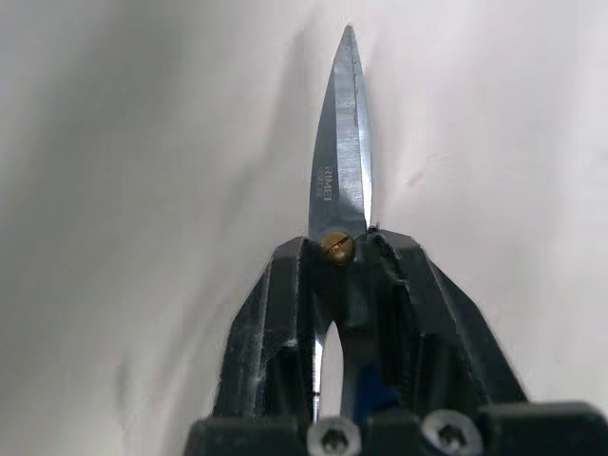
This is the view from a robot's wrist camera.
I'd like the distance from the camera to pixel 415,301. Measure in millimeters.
66mm.
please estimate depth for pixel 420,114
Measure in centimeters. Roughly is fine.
15cm.
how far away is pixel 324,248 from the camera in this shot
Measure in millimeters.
91mm.
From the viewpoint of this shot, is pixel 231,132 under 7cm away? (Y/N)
N.
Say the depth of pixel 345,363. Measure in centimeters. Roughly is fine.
8cm.
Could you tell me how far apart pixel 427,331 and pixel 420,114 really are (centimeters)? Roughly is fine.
11cm.
